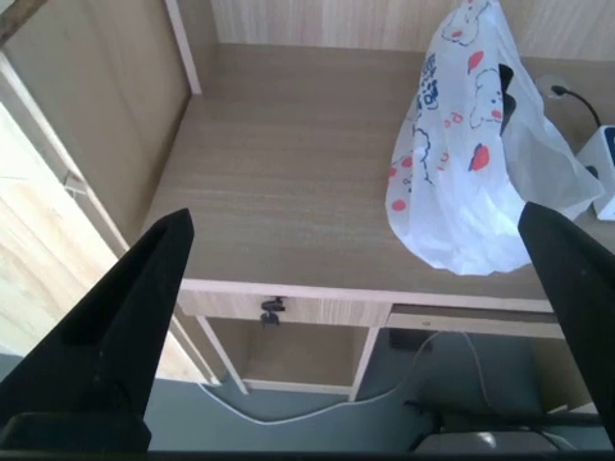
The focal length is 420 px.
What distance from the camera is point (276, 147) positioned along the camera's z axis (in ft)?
1.93

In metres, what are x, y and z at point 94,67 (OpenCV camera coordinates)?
(-0.211, -0.161, 0.426)

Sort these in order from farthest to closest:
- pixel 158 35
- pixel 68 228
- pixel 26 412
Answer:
pixel 158 35 → pixel 68 228 → pixel 26 412

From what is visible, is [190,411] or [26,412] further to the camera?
[190,411]

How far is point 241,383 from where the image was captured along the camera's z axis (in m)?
0.96

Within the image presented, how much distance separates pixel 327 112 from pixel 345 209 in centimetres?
18.2

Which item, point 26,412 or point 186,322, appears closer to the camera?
point 26,412

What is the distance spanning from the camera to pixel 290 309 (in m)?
0.54

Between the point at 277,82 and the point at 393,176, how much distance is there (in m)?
0.27

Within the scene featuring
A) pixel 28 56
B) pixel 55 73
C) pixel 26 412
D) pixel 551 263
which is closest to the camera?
pixel 26 412

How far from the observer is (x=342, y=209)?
1.720 ft

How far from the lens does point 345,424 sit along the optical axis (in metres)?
1.01

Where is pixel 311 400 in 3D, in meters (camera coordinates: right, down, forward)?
(0.008, 0.416, 1.044)

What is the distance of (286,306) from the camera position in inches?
21.03

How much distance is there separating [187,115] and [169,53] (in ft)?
0.28

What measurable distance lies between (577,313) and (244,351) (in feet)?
2.95

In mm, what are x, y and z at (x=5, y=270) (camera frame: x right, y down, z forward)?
(-419, 56, 596)

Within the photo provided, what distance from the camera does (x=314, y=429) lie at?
39.55 inches

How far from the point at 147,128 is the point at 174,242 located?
475 mm

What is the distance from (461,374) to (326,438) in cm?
37.6

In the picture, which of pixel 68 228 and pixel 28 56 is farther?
pixel 68 228

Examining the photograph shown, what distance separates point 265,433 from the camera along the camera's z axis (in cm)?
100.2

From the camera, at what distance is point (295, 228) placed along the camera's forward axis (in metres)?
0.51
